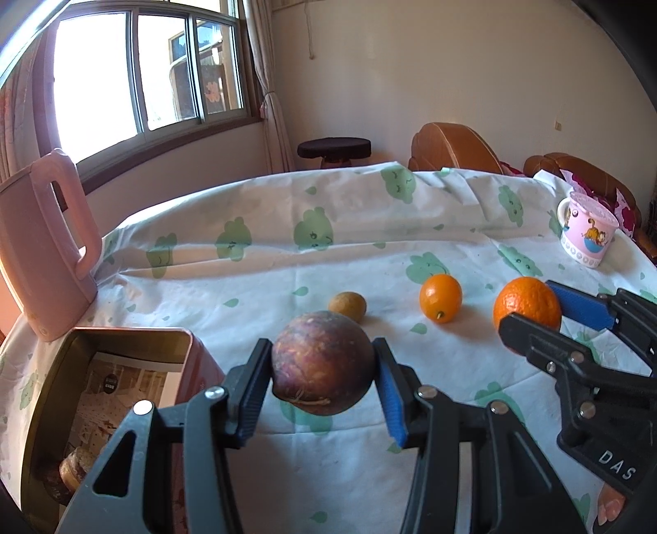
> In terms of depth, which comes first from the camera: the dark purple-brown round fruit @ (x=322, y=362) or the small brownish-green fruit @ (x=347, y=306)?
dark purple-brown round fruit
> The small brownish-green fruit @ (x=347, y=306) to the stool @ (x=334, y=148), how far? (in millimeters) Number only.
1822
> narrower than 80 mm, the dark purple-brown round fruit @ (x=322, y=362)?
yes
